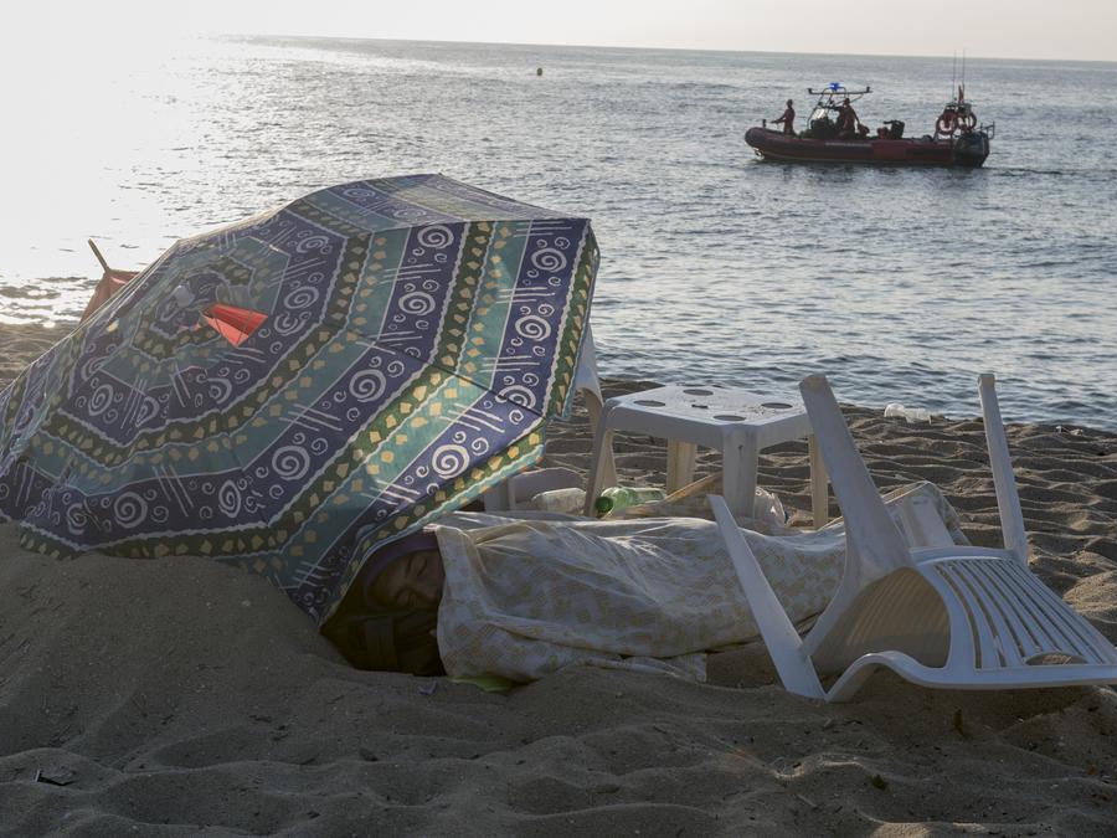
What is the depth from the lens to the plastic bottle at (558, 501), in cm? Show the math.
Edges: (530, 501), (585, 501)
Actual span parallel to the image plane ≈ 18.4 cm
Span in pixels = 585 − 530 = 55 px
Focal length ≈ 1310 px
Depth = focal length × actual span ÷ span in pixels = 1310 × 18.4 ÷ 55 = 438.3 cm
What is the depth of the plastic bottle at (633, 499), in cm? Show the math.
Edges: (594, 505), (665, 492)
Actual span parallel to the image plane ≈ 24.1 cm
Span in pixels = √((665 − 594)² + (505 − 492)²) = 72 px
Depth = focal length × actual span ÷ span in pixels = 1310 × 24.1 ÷ 72 = 438.5 cm
